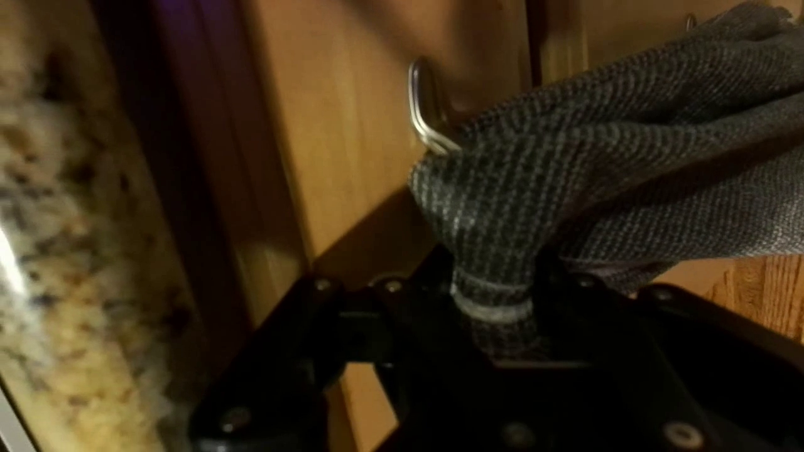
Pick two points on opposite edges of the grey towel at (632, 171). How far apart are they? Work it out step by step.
Real size ≈ 7.3 cm
Endpoints: (592, 70), (669, 265)
Size in the image = √((669 − 592)² + (265 − 70)²) = 210 px
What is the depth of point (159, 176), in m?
0.10
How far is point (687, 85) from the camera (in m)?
0.15
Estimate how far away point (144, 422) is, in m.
0.09
